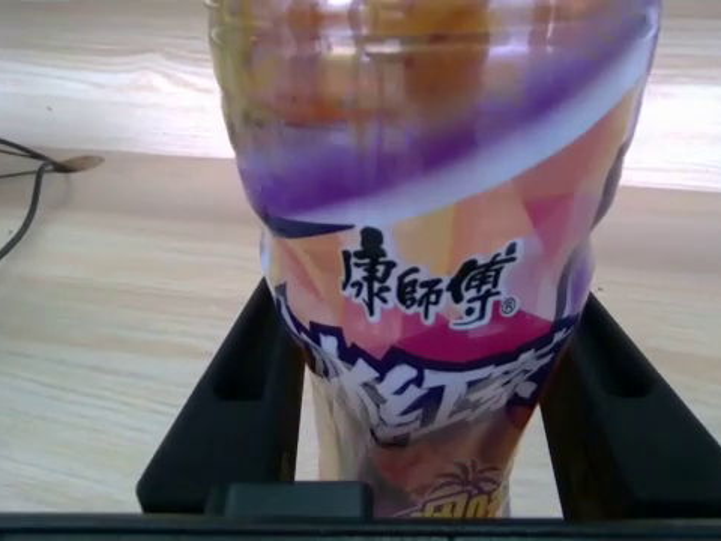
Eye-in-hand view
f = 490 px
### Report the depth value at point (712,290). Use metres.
0.281 metres

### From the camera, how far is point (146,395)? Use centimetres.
24.6 centimetres

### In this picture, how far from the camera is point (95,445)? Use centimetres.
22.4 centimetres

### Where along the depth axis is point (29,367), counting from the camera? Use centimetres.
27.3 centimetres

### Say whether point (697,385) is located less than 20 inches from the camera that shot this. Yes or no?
yes

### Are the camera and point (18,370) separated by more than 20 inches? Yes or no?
no

